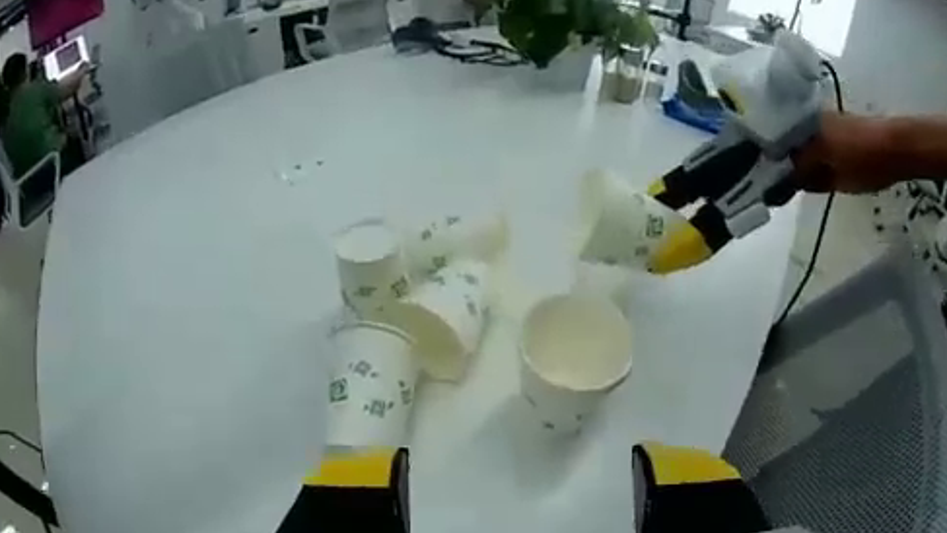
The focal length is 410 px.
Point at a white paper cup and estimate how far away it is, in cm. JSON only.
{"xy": [366, 248], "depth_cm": 29.5}
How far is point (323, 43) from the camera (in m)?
1.910
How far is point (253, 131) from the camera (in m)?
0.626
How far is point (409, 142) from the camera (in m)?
0.602
